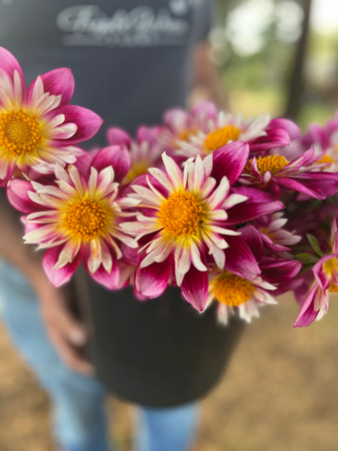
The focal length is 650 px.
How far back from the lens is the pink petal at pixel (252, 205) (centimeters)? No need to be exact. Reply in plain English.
Roughly 40 cm from the viewpoint.
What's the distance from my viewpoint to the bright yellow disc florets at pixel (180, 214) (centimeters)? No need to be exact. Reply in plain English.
The bright yellow disc florets at pixel (180, 214) sits about 41 cm away.
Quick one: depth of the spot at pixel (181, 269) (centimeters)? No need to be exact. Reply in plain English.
40 cm, roughly.
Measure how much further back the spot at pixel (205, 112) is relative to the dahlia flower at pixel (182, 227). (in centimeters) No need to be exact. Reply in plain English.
It's 15 cm farther away.
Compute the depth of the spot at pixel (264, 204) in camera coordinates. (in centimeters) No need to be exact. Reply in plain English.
I'd say 40 cm.
